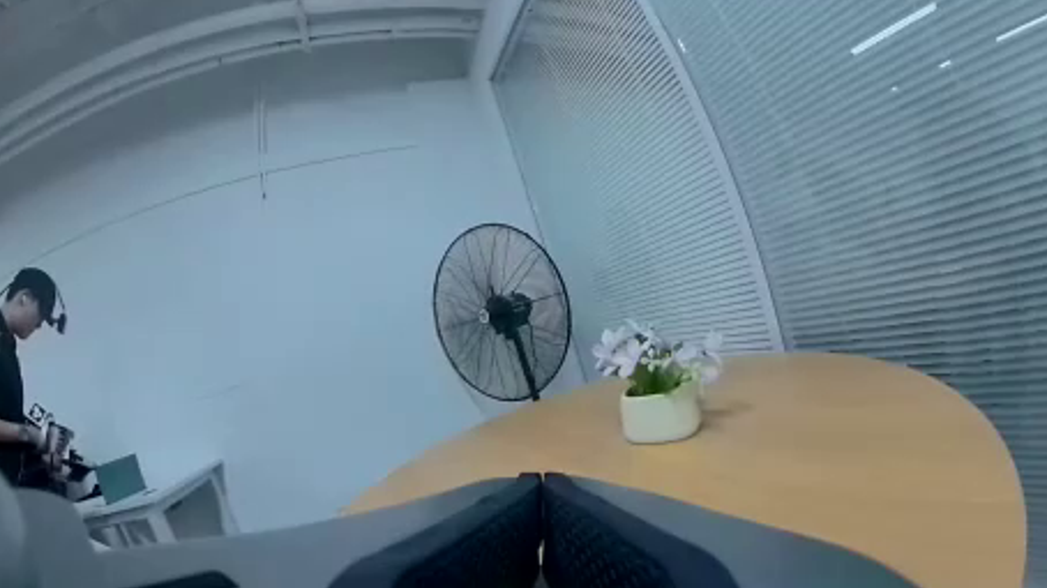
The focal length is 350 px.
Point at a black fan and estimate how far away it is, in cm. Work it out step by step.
Position in the image: (501, 307)
Edge pixels: (434, 312), (568, 312)
Size in pixels = 568 - 434 = 134 px
Physical size ≈ 58.7 cm
Distance = focal length × physical size / size in pixels = 350 × 58.7 / 134 = 153.3 cm
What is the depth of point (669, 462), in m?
0.44
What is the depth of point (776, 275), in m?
0.77
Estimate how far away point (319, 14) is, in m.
1.31
